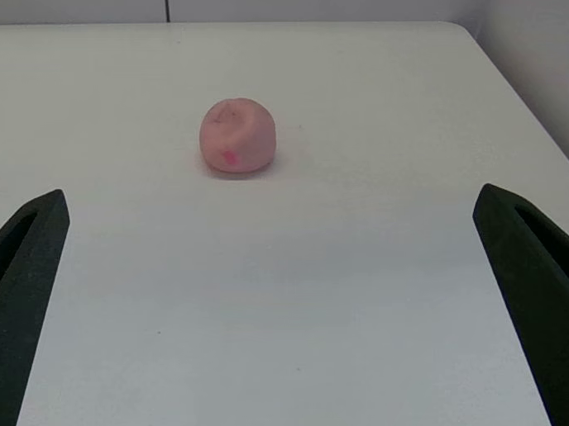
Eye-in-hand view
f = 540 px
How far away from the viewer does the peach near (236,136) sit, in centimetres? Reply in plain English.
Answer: The depth of the peach near (236,136) is 40.6 centimetres.
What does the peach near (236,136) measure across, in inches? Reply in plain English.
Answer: Side to side, the width of the peach near (236,136) is about 2.3 inches.
